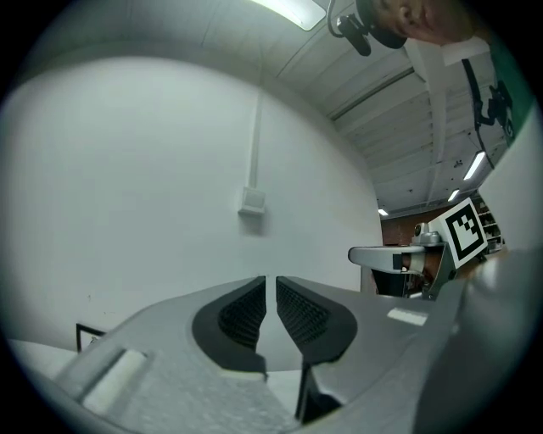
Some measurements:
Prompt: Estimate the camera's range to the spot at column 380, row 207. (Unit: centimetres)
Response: 481.4 cm

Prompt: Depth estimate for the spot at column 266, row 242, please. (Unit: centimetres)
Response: 49.2 cm

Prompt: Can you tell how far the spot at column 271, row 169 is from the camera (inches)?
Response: 22.6 in

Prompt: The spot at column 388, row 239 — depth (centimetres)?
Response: 480.0 cm

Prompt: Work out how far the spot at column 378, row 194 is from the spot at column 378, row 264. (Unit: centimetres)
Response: 527.9 cm

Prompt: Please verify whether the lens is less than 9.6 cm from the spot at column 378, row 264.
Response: nope

